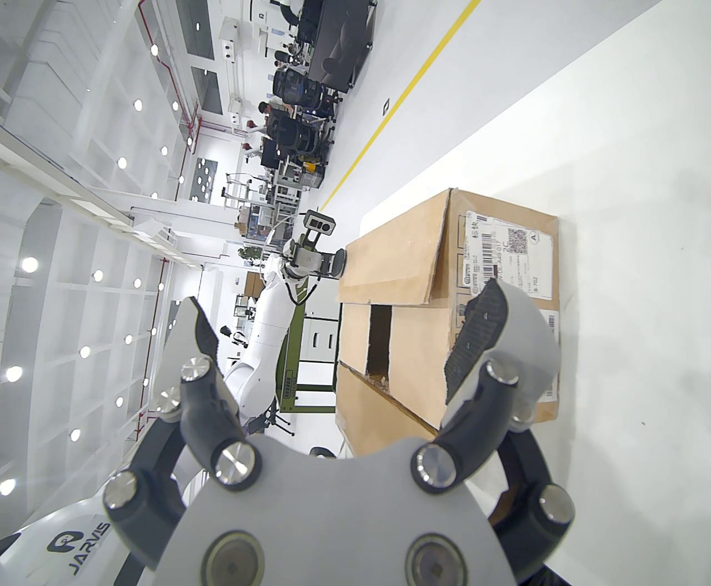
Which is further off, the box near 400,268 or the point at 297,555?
My answer is the box near 400,268.
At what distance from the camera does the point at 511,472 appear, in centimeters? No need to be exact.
Looks like 7 centimeters.
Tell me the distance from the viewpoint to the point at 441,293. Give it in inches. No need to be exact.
I'd estimate 10 inches.
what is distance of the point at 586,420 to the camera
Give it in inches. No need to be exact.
I'd estimate 10 inches.
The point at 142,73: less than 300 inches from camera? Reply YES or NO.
YES
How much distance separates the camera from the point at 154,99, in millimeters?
Estimated at 4918 millimeters.
